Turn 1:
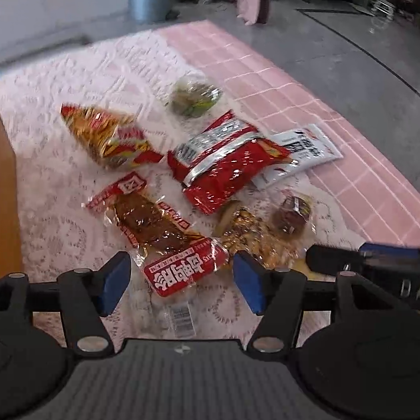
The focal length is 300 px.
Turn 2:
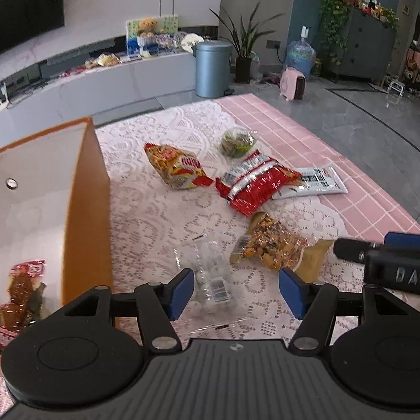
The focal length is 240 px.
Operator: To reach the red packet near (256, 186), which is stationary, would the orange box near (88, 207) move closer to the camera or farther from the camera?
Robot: Farther.
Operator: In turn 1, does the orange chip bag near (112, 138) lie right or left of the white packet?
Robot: Left.
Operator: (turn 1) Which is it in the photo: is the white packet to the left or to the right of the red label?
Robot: Right.
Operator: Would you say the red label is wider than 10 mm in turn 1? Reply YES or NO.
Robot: YES.
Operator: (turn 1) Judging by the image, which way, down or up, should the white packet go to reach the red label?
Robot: Down.
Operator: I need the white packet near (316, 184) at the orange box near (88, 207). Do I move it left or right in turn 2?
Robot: Left.
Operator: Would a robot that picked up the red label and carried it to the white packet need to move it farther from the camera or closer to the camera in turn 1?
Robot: Farther.
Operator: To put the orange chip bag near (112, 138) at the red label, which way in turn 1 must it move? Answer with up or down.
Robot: Down.
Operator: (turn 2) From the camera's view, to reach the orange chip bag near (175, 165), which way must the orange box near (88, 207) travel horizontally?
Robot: Right.
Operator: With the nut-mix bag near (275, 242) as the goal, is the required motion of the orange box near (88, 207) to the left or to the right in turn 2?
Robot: Right.
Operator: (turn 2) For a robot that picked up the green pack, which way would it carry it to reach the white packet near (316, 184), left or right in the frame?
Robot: Right.
